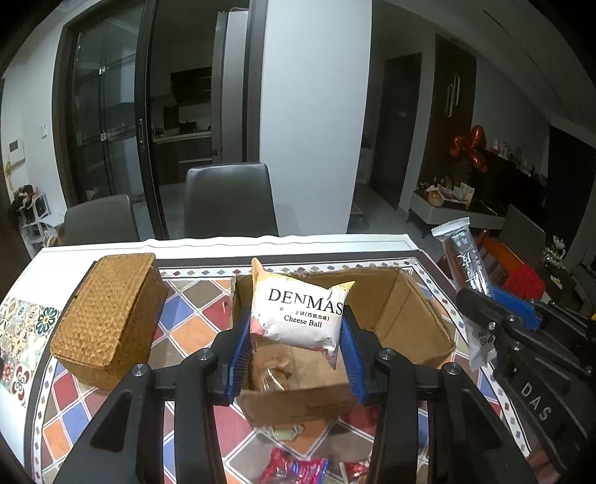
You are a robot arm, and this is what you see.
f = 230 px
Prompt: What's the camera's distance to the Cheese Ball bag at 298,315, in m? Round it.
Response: The Cheese Ball bag at 298,315 lies at roughly 0.10 meters from the camera.

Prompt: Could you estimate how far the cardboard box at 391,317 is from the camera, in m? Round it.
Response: The cardboard box at 391,317 has a depth from the camera of 0.33 meters.

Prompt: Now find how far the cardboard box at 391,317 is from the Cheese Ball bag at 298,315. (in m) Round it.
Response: The estimated distance from the cardboard box at 391,317 to the Cheese Ball bag at 298,315 is 0.28 meters.

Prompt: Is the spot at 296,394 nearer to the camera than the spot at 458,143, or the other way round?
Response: Depth-wise, of the spot at 458,143 and the spot at 296,394, the nearer is the spot at 296,394.

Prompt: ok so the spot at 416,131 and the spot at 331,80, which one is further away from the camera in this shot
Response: In this photo, of the spot at 416,131 and the spot at 331,80, the more distant one is the spot at 416,131.

